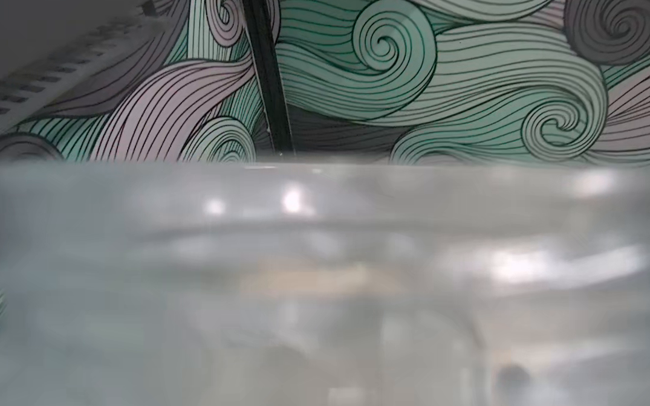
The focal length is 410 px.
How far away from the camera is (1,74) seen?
26.1 centimetres

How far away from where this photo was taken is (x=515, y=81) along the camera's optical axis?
0.636 meters

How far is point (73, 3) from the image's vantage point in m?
0.299

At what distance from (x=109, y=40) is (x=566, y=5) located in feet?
1.810

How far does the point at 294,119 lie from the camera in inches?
33.07

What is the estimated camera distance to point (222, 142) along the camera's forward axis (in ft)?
2.369

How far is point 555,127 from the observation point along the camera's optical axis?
645 millimetres

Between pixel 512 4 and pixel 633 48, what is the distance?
0.170 m

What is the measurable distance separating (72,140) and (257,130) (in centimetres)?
36.7

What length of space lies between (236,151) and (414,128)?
0.323 metres

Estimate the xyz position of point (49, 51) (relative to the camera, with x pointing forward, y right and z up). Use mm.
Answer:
(286, -176, 89)

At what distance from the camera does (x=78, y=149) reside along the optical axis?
48.8 cm

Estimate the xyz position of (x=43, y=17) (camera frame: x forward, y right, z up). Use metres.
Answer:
(0.282, -0.176, 0.107)

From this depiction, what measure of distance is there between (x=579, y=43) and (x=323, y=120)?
435mm

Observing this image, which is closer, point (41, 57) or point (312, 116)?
point (41, 57)

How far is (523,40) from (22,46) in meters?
0.590

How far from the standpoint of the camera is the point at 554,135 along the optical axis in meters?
0.653

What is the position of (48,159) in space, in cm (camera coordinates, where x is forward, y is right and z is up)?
(46.0, -29.3, 4.0)

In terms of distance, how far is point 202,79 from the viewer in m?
0.658
